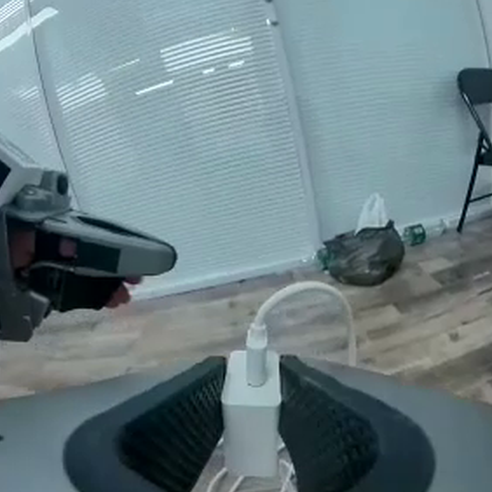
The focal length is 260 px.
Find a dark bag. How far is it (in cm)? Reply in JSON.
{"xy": [365, 259], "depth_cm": 101.6}
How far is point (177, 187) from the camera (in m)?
1.188
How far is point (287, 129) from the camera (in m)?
1.117
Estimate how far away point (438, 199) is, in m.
1.248
